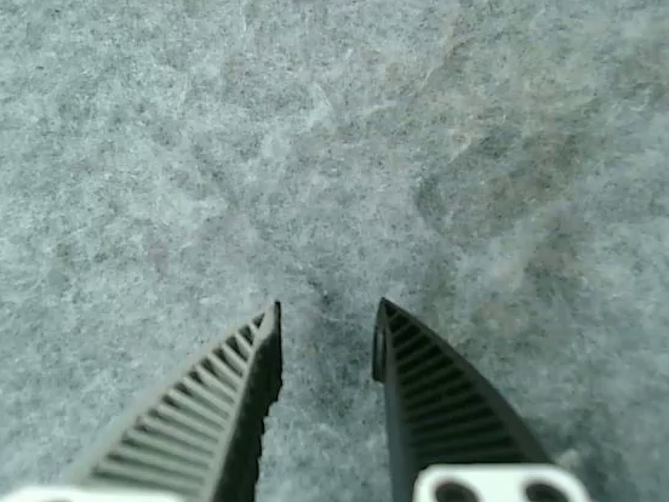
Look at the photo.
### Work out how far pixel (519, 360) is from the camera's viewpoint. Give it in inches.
5.5 in.

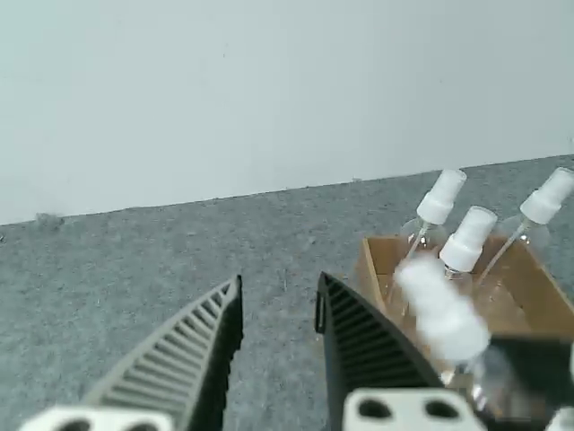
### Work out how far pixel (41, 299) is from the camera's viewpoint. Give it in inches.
18.2 in.

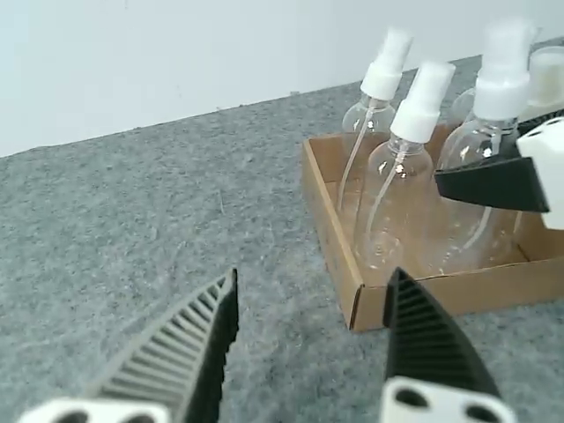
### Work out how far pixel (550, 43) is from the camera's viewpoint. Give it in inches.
26.8 in.

